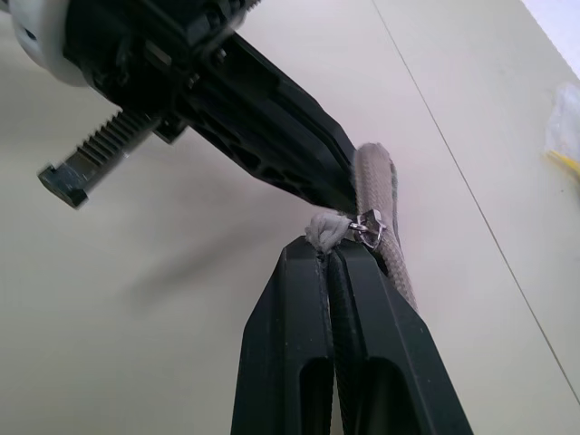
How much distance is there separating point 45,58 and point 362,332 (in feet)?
0.401

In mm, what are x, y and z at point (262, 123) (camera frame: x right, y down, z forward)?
(-7, -29, 111)

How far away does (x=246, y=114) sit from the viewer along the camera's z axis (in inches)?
4.37

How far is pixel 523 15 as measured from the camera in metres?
0.512

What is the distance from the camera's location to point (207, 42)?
102 millimetres

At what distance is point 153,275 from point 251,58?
0.312 ft

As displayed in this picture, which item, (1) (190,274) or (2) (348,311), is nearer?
(2) (348,311)

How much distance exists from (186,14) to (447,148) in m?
0.257

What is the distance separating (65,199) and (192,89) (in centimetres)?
5.0

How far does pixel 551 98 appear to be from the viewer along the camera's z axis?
41.8 centimetres

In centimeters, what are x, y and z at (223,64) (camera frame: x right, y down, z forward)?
(-1.9, -4.7, 11.1)

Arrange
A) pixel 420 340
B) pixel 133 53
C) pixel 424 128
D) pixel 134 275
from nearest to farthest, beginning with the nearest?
pixel 420 340, pixel 133 53, pixel 134 275, pixel 424 128

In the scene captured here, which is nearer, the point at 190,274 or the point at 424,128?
the point at 190,274

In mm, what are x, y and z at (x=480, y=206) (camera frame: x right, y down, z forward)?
(152, -9, 277)

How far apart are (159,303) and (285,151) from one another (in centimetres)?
8.5

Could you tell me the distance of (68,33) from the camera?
0.104 metres

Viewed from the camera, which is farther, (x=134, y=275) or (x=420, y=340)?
(x=134, y=275)

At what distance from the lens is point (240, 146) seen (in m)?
0.120

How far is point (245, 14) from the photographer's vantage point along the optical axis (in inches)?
4.55

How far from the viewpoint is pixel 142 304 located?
145mm

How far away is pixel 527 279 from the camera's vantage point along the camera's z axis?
258 millimetres

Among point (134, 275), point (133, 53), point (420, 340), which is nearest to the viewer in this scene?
point (420, 340)

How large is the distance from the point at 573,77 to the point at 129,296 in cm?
59.9
